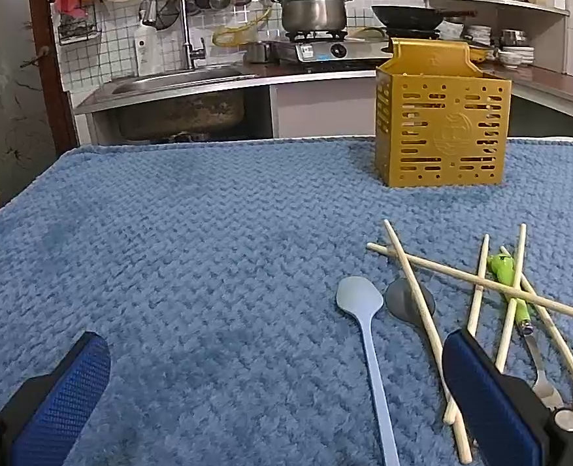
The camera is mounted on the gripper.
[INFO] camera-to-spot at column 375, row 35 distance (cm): 158.0
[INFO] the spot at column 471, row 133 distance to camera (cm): 41.4
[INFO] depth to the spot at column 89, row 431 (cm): 19.1
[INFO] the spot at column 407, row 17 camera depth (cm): 136.4
